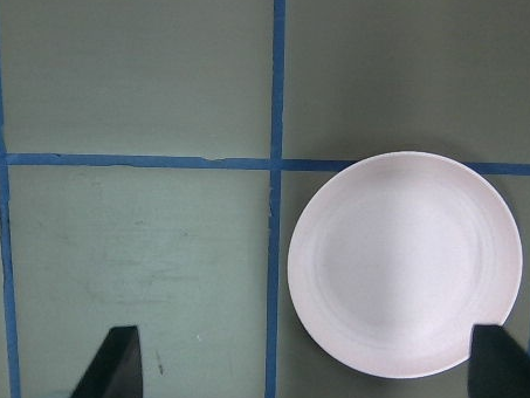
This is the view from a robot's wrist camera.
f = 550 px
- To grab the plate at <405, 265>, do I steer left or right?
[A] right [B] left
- [A]
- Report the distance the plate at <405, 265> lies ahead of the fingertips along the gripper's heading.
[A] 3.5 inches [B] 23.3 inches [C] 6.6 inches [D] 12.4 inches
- [D]
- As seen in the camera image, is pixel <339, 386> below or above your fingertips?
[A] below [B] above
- [A]
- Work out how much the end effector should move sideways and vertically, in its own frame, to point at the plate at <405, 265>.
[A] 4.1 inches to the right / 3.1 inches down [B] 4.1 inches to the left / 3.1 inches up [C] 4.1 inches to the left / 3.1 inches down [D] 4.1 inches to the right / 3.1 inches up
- [A]
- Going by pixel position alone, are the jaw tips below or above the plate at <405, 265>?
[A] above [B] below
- [B]
